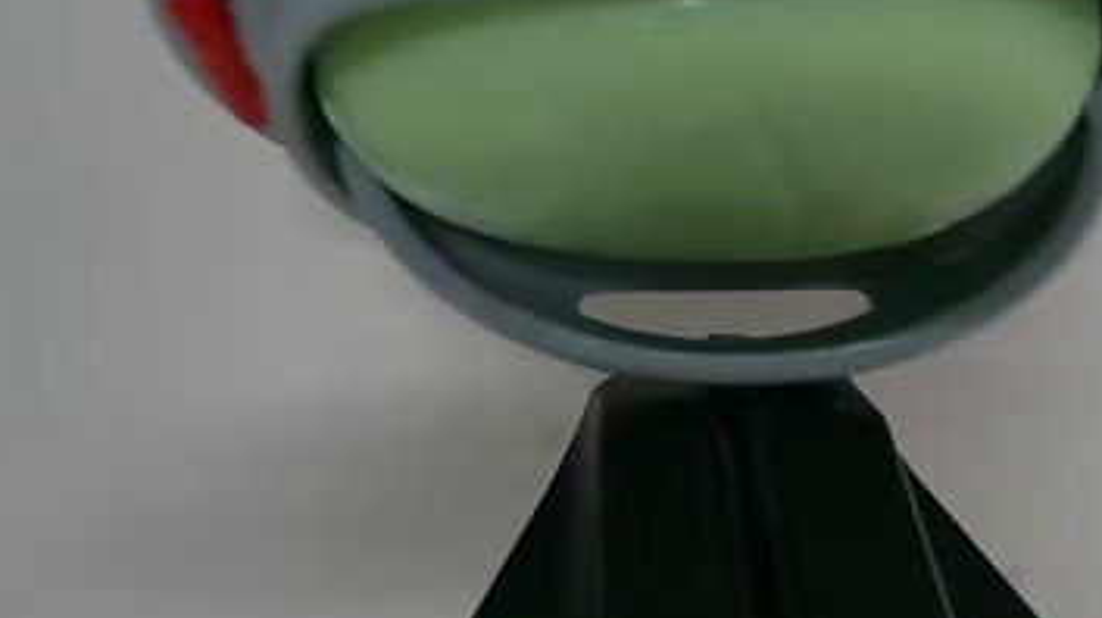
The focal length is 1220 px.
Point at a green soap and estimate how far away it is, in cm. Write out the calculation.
Pixel: (838, 110)
Endpoints: (349, 148), (1084, 98)
Apparent size = √((1084 − 349)² + (148 − 98)²) = 737 px
Physical size ≈ 4.3 cm
Depth = focal length × physical size / apparent size = 1220 × 4.3 / 737 = 7.1 cm
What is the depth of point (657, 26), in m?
0.065
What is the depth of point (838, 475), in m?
0.075
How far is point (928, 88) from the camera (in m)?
0.067
